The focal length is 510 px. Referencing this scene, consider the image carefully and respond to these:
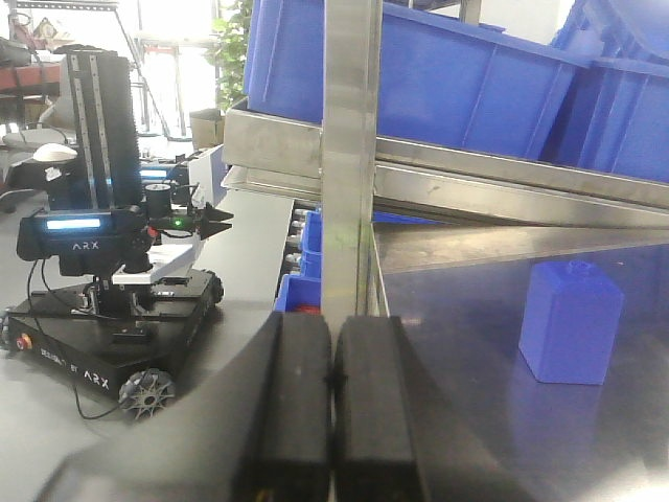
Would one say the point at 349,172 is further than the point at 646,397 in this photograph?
Yes

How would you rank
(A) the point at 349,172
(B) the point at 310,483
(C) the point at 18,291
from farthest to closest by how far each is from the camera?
(C) the point at 18,291 → (A) the point at 349,172 → (B) the point at 310,483

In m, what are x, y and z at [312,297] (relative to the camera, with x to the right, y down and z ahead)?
(-0.025, 0.156, 1.163)

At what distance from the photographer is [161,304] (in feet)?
5.527

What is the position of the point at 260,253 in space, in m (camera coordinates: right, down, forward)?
(-0.302, 0.123, 2.499)

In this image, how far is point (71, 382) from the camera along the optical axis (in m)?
1.492

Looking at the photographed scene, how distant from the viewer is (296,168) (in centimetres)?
66.7

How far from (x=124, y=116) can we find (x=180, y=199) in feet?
1.045

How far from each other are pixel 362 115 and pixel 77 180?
113.5 cm

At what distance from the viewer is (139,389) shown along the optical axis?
138.5 centimetres

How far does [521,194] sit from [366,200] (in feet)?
0.649

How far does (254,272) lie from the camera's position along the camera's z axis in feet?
7.486

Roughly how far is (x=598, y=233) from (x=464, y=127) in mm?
224

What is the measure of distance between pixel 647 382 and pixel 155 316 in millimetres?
1475

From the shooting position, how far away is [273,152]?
0.662 meters

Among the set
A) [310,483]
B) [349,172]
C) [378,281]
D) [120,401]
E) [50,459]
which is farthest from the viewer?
[120,401]

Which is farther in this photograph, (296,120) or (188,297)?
(188,297)

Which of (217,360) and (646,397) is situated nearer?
(646,397)

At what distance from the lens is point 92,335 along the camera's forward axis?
150.4cm

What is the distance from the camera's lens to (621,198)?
0.687 m

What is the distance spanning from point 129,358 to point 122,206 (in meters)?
0.414

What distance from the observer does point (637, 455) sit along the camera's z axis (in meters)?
0.290

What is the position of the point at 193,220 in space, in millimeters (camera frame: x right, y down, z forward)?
(-315, -20, 1258)
